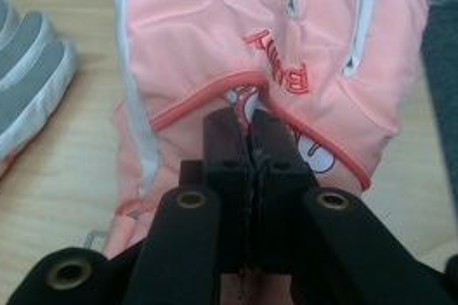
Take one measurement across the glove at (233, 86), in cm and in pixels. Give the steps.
True size ≈ 9.3 cm
Endpoints: (125, 83), (406, 92)
Size in the image = √((406 - 125)² + (92 - 83)²) = 281 px
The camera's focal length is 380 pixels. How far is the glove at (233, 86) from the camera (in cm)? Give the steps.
Depth = focal length × true size / size in the image = 380 × 9.3 / 281 = 12.6 cm
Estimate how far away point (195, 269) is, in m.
0.056
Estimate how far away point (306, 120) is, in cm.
12.1
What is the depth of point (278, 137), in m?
0.091
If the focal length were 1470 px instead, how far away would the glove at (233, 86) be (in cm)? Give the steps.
Depth = focal length × true size / size in the image = 1470 × 9.3 / 281 = 48.7 cm
